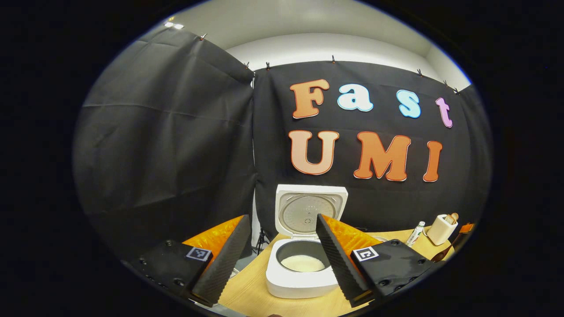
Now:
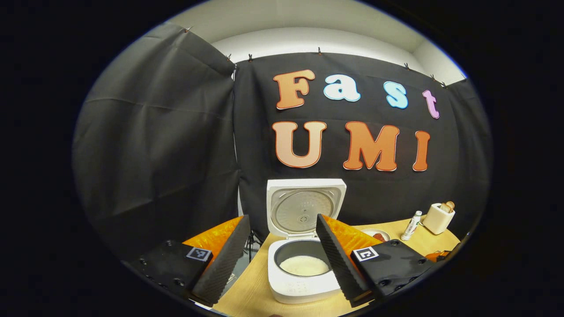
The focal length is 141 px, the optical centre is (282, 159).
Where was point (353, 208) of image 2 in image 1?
[361, 216]
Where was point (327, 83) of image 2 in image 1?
[340, 93]
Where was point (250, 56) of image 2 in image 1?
[267, 64]
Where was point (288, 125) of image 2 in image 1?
[303, 134]
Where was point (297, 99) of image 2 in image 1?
[312, 108]
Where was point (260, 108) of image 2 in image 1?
[277, 116]
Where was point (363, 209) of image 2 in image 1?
[371, 218]
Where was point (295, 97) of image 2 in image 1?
[311, 107]
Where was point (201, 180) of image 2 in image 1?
[220, 181]
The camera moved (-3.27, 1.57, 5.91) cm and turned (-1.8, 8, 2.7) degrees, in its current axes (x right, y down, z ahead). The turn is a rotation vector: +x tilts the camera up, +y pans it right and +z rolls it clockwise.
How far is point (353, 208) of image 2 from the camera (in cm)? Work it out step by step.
In image 1: (361, 216)
Lens distortion: too large to triangulate
Depth by eye ≈ 76.7 cm
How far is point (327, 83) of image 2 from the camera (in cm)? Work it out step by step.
In image 1: (340, 93)
Lens distortion: too large to triangulate
Depth by eye ≈ 75.7 cm
